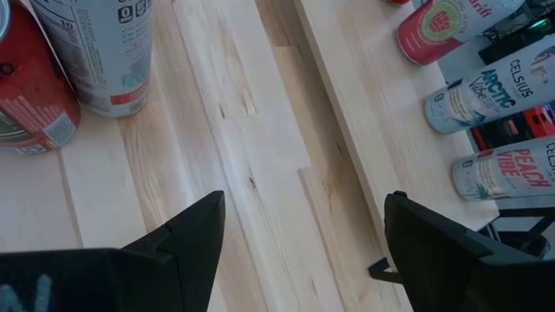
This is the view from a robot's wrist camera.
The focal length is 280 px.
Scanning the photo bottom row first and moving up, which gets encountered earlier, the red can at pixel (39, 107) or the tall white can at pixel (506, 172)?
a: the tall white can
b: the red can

a

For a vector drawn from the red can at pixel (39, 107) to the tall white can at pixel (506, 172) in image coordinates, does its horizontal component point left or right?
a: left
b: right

b

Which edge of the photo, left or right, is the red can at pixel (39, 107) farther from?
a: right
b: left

a

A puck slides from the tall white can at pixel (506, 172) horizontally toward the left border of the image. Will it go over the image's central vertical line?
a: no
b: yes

b

